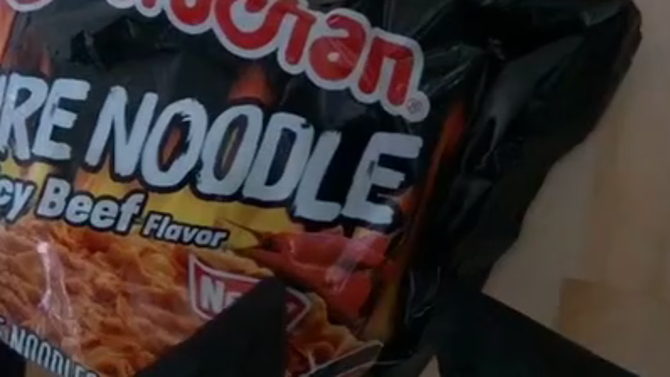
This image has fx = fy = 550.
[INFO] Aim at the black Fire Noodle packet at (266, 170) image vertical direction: Up
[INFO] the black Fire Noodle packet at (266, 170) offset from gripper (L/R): Left by 2 cm
